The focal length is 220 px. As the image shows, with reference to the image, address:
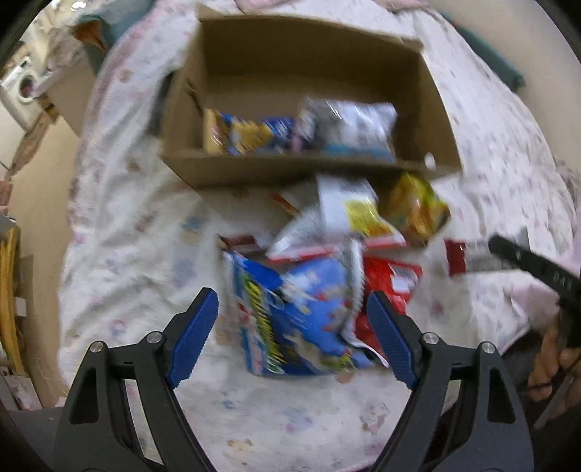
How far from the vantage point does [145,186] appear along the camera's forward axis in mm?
218

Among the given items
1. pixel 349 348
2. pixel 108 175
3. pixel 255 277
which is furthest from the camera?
pixel 108 175

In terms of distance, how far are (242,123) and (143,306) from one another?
0.21m

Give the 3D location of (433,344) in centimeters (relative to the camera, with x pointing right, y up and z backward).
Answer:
(5.1, -4.0, -6.2)

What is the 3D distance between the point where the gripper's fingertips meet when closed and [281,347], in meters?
0.04

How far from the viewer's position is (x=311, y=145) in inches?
8.54

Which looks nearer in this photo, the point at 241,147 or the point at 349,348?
the point at 349,348

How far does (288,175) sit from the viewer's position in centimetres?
19.4

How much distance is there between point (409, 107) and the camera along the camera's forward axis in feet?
0.79

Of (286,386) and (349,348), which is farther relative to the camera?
(286,386)

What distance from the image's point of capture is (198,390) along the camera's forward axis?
5.95 inches

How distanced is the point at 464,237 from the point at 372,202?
0.620 feet

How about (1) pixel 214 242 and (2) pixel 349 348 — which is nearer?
(2) pixel 349 348

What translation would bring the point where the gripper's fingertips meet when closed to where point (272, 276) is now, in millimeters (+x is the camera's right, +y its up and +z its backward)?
(-12, 6, -16)

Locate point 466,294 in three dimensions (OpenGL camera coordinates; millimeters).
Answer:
(204, -72, -197)

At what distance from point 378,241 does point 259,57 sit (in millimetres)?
264

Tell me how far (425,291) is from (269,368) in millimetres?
179

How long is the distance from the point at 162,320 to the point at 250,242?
0.12 meters

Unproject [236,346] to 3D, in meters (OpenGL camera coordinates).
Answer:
(-0.048, -0.098, -0.172)

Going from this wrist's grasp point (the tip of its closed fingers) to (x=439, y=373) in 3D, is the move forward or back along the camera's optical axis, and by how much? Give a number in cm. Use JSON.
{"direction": "back", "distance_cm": 8.1}

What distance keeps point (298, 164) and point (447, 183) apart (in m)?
0.26

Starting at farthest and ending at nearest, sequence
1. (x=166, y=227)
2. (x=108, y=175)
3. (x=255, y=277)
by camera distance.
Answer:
1. (x=108, y=175)
2. (x=166, y=227)
3. (x=255, y=277)

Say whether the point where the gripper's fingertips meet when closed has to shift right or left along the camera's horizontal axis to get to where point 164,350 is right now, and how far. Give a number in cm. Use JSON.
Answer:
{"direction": "left", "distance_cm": 4.5}

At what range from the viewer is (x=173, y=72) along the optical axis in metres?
0.21

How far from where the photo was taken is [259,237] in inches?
7.95

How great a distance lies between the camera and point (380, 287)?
17.3cm

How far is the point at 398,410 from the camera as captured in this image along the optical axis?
0.14m
